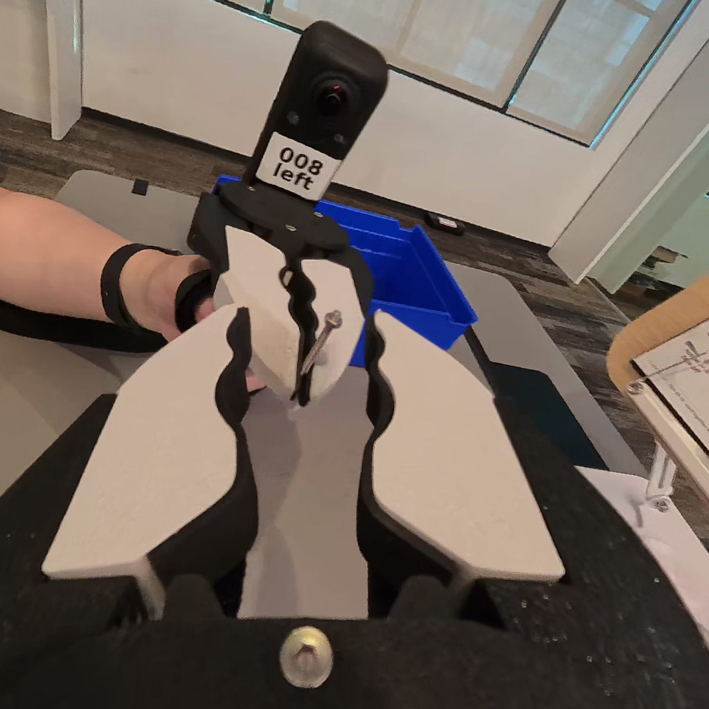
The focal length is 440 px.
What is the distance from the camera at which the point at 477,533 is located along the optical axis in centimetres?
6.9

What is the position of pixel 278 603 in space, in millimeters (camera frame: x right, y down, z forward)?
(-54, 169, 301)

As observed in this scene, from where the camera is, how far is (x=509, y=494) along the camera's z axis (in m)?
0.075

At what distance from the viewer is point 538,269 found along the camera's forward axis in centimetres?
331.1

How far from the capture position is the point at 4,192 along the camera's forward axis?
338 mm

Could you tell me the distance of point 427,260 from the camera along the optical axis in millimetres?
594

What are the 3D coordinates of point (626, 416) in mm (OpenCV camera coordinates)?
(1242, 283, 2203)

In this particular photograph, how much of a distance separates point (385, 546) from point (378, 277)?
60.7 cm

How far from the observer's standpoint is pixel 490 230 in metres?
3.555

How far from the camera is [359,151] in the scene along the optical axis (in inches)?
111.39

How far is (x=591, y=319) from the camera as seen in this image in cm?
298.4

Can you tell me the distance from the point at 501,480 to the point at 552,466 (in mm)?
11

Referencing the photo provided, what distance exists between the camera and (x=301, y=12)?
2.349m

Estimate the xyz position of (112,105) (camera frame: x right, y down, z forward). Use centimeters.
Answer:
(-138.9, -142.5, 237.3)
